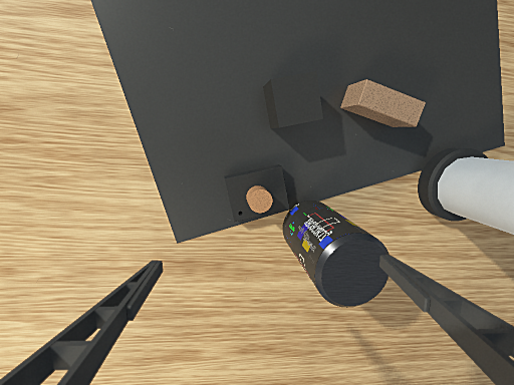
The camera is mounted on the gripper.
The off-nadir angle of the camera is 14°.
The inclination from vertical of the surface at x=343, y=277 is 90°.
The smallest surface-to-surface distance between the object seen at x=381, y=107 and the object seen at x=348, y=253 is 4.3 inches.
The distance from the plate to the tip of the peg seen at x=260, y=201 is 0.8 inches.
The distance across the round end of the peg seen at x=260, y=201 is 1.0 inches.
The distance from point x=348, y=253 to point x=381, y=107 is 6.1 inches.
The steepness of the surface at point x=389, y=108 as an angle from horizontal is 1°.
